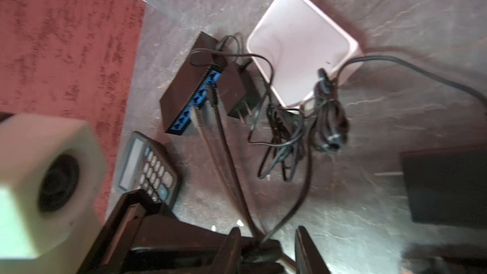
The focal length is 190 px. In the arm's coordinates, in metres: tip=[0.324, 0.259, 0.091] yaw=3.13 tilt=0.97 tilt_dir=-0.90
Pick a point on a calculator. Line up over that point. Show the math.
Calculator: pixel (146, 165)
Going straight down, the gripper lands at: (329, 214)
Error right in the picture ≈ -0.305 m
Error up in the picture ≈ 0.042 m
Picture right, in the arm's axes = (cos(yaw), sin(yaw)) = (cos(3.13), sin(3.13)) = (-1.000, 0.012)
Picture up, in the arm's axes = (-sin(yaw), cos(yaw)) = (-0.012, -1.000)
Move = error right × picture right + error up × picture up = -0.305 × (-1.000, 0.012) + 0.042 × (-0.012, -1.000) = (0.304, -0.046) m
Target = tip + move = (0.324, 0.259) + (0.304, -0.046) = (0.628, 0.213) m
Distance to move = √(0.304² + (-0.046)²) = 0.307 m
Lined up already (within 0.02 m)? 0.307 ≥ 0.02, so no
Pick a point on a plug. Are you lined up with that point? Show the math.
Plug: pixel (213, 96)
Going straight down, the gripper lands at: (329, 214)
Error right in the picture ≈ -0.138 m
Error up in the picture ≈ 0.121 m
Picture right, in the arm's axes = (cos(yaw), sin(yaw)) = (cos(3.13), sin(3.13)) = (-1.000, 0.012)
Picture up, in the arm's axes = (-sin(yaw), cos(yaw)) = (-0.012, -1.000)
Move = error right × picture right + error up × picture up = -0.138 × (-1.000, 0.012) + 0.121 × (-0.012, -1.000) = (0.137, -0.123) m
Target = tip + move = (0.324, 0.259) + (0.137, -0.123) = (0.461, 0.136) m
Distance to move = √(0.137² + (-0.123)²) = 0.184 m
Lined up (within 0.02 m)? 0.184 ≥ 0.02, so no
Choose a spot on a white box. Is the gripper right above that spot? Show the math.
White box: pixel (302, 42)
Going straight down, the gripper lands at: (329, 214)
Error right in the picture ≈ -0.004 m
Error up in the picture ≈ 0.132 m
Picture right, in the arm's axes = (cos(yaw), sin(yaw)) = (cos(3.13), sin(3.13)) = (-1.000, 0.012)
Picture up, in the arm's axes = (-sin(yaw), cos(yaw)) = (-0.012, -1.000)
Move = error right × picture right + error up × picture up = -0.004 × (-1.000, 0.012) + 0.132 × (-0.012, -1.000) = (0.002, -0.132) m
Target = tip + move = (0.324, 0.259) + (0.002, -0.132) = (0.326, 0.127) m
Distance to move = √(0.002² + (-0.132)²) = 0.132 m
Lined up (within 0.02 m)? 0.132 ≥ 0.02, so no
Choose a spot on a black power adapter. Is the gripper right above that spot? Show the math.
Black power adapter: pixel (234, 92)
Going straight down, the gripper lands at: (329, 214)
Error right in the picture ≈ -0.086 m
Error up in the picture ≈ 0.110 m
Picture right, in the arm's axes = (cos(yaw), sin(yaw)) = (cos(3.13), sin(3.13)) = (-1.000, 0.012)
Picture up, in the arm's axes = (-sin(yaw), cos(yaw)) = (-0.012, -1.000)
Move = error right × picture right + error up × picture up = -0.086 × (-1.000, 0.012) + 0.110 × (-0.012, -1.000) = (0.085, -0.111) m
Target = tip + move = (0.324, 0.259) + (0.085, -0.111) = (0.409, 0.148) m
Distance to move = √(0.085² + (-0.111)²) = 0.140 m
Lined up (within 0.02 m)? 0.140 ≥ 0.02, so no
